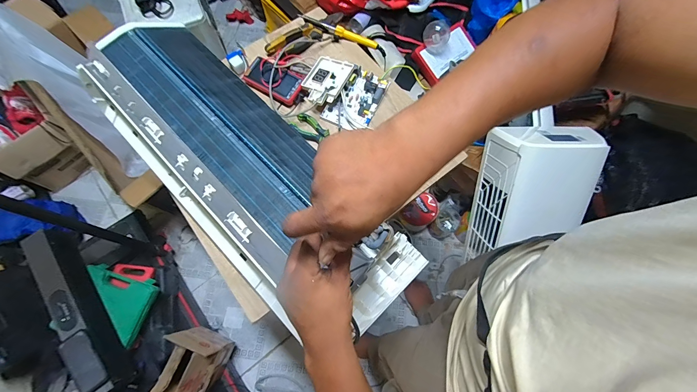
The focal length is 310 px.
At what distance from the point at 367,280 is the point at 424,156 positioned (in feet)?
1.372

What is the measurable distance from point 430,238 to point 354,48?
0.905 metres

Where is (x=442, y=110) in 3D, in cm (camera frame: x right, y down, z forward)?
(8.1, -7.4, 26.6)

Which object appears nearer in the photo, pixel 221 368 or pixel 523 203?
pixel 523 203

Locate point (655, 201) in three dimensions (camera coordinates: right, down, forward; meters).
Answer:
(1.039, 0.020, 1.035)

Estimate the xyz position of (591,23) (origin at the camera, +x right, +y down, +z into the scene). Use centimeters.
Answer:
(20.1, -14.3, 25.3)

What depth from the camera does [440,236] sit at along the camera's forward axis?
141.3 cm

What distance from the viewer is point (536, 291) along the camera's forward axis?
0.329 meters

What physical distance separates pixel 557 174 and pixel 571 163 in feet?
0.135

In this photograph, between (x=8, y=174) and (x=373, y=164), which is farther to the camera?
(x=8, y=174)

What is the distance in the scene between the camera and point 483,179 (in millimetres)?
1001

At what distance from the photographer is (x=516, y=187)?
86.3 cm

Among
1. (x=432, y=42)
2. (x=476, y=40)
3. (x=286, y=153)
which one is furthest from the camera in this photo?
(x=476, y=40)

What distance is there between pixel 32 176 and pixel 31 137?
18.8cm

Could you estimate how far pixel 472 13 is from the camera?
3.926 feet

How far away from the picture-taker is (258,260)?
49.8 cm

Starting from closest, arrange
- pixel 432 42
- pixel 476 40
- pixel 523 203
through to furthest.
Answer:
1. pixel 523 203
2. pixel 432 42
3. pixel 476 40

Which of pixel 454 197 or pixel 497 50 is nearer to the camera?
pixel 497 50

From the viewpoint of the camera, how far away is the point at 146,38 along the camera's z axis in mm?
630

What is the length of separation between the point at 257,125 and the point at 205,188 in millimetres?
161

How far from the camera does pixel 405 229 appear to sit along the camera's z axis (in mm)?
1384

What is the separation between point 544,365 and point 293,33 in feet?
2.826

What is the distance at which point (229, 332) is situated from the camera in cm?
127.8
